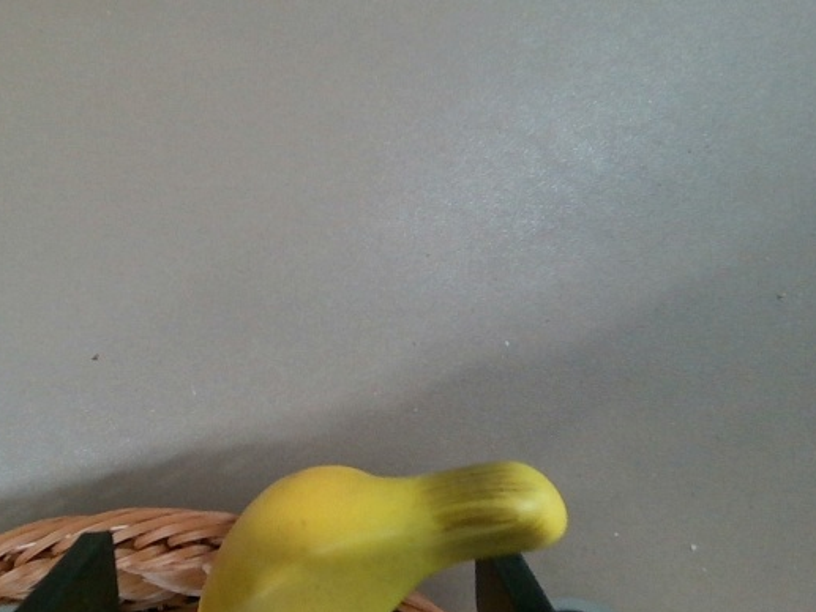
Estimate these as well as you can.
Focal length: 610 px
Robot, how far are your fingertips from the banana near (359, 568)? -> Roughly 4.6 centimeters.
